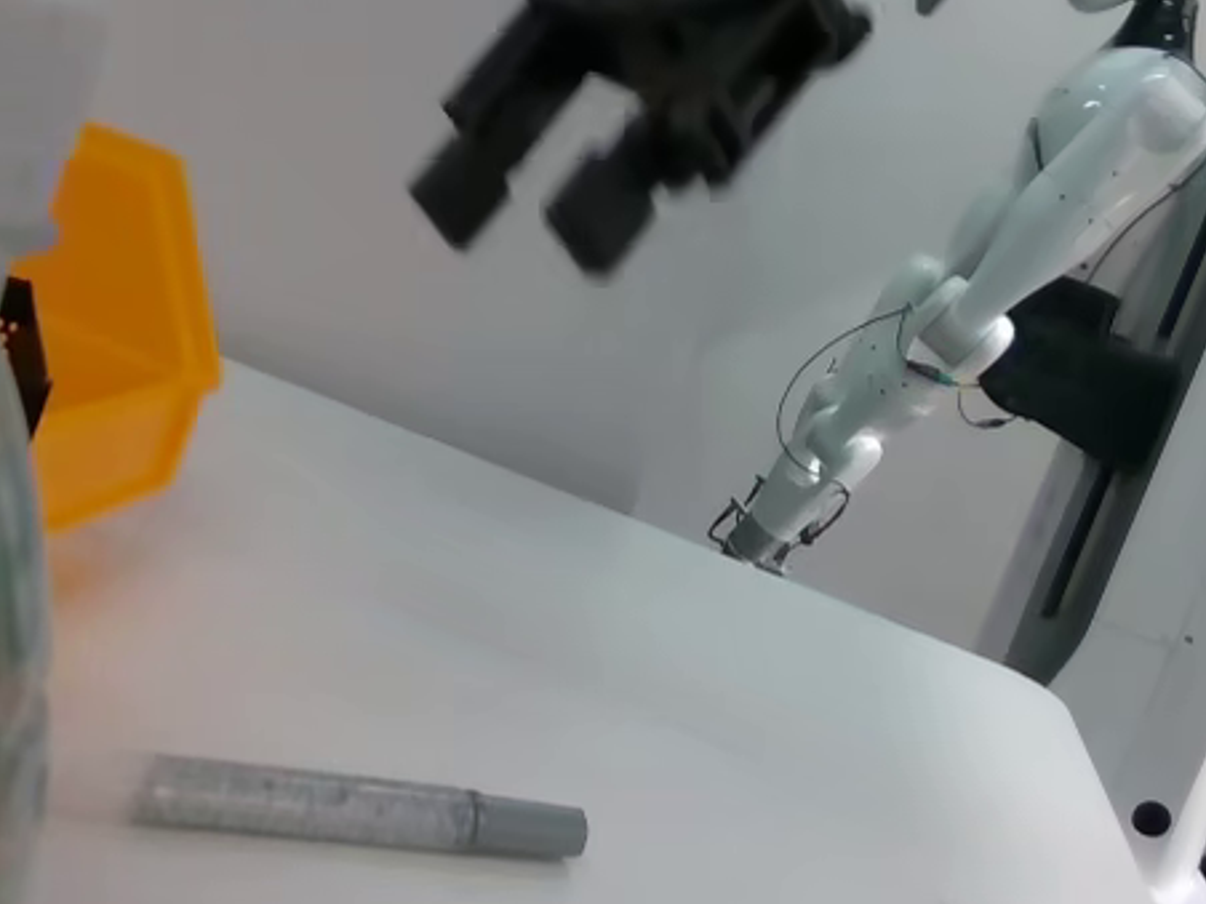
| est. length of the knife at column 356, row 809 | 112 mm |
